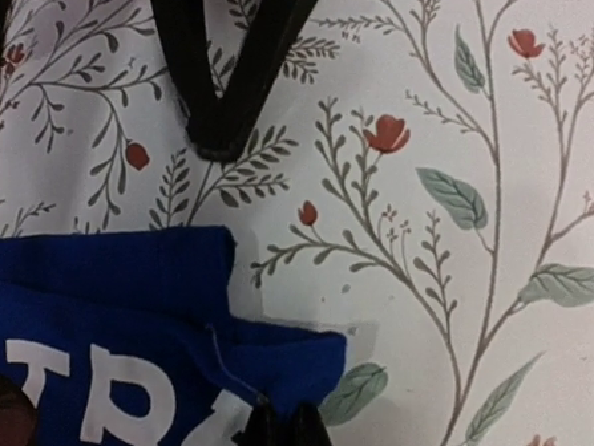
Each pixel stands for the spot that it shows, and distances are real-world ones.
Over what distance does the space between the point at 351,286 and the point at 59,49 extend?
14.9 centimetres

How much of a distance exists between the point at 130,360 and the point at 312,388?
0.152 ft

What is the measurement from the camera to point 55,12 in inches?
6.57

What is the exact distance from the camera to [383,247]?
0.120 m

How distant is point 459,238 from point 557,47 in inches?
2.85

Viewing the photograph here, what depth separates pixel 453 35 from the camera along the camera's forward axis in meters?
0.129

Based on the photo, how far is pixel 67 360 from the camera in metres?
0.109

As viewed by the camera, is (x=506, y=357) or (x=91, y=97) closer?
(x=506, y=357)

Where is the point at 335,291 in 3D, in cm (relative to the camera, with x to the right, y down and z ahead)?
(1.0, 1.8, 12.0)

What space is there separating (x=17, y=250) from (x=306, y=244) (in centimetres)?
9.1

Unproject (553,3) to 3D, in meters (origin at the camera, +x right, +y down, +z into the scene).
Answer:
(0.088, -0.073, 0.125)

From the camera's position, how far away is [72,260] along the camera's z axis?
0.395 feet

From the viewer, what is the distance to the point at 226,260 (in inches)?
4.79

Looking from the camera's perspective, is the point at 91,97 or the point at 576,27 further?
the point at 91,97

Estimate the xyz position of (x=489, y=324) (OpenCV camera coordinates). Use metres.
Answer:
(0.051, 0.027, 0.111)

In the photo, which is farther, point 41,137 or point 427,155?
point 41,137

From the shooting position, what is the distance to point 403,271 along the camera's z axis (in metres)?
0.118

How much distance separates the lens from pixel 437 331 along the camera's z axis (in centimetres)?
11.3

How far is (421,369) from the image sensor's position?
11.1cm

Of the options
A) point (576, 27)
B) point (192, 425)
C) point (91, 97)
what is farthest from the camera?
point (91, 97)

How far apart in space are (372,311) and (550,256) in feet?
0.169

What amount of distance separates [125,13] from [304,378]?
14.8cm

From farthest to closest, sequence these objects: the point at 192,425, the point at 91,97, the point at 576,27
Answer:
the point at 91,97 → the point at 576,27 → the point at 192,425
